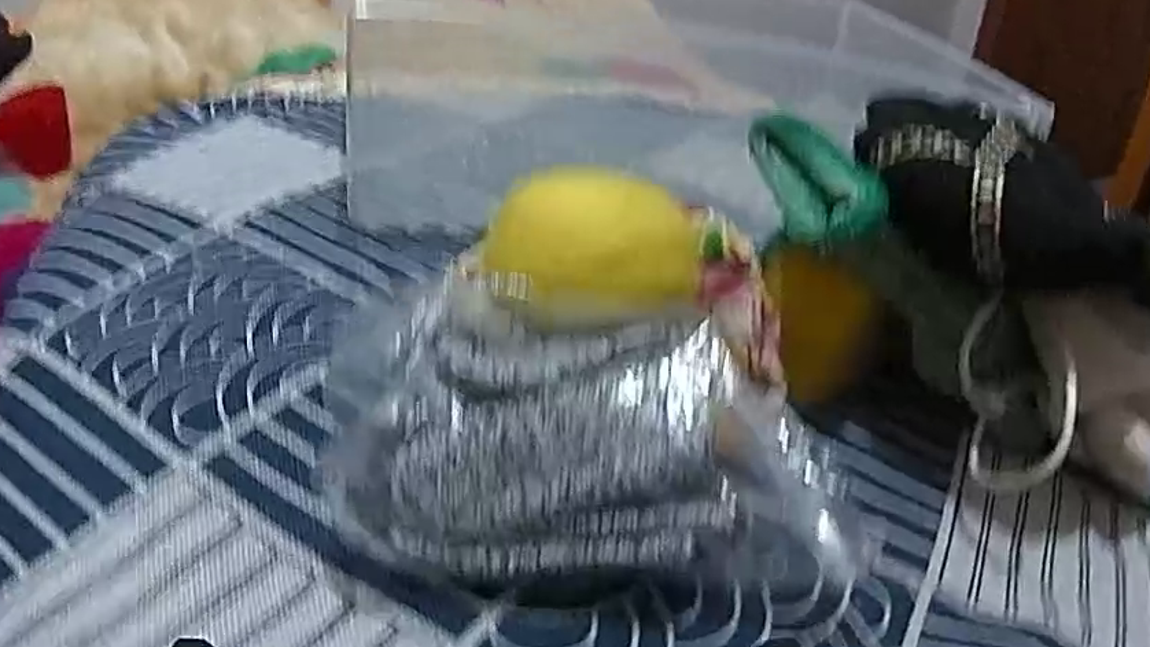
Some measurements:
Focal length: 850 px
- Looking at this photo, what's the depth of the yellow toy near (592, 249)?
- 17.1 centimeters
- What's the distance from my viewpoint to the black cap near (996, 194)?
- 15.6 centimeters
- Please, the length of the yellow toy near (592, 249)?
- 5.2 centimeters
